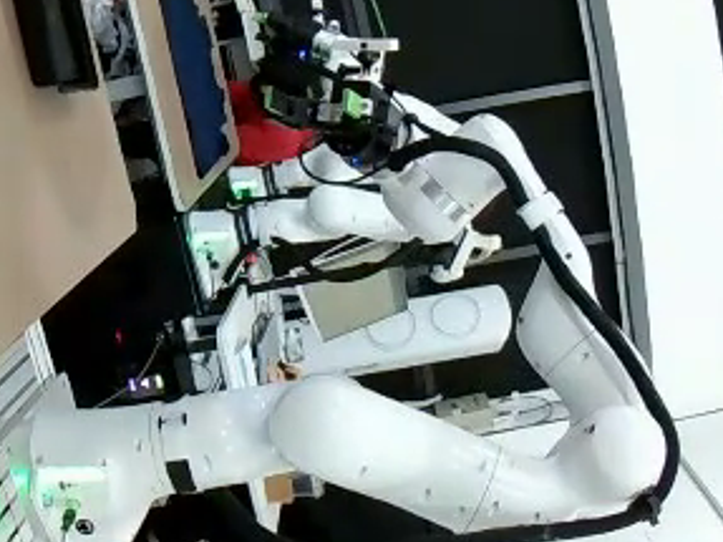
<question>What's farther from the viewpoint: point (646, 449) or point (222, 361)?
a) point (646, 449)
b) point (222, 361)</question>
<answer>b</answer>
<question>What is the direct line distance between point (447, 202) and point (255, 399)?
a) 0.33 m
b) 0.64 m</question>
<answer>a</answer>
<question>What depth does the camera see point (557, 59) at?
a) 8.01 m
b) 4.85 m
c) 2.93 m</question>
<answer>b</answer>
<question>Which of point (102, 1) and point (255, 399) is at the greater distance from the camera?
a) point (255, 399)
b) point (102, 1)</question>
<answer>b</answer>
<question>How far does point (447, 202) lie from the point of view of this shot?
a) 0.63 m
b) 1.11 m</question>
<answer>b</answer>
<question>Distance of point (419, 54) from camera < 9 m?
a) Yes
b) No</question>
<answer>a</answer>
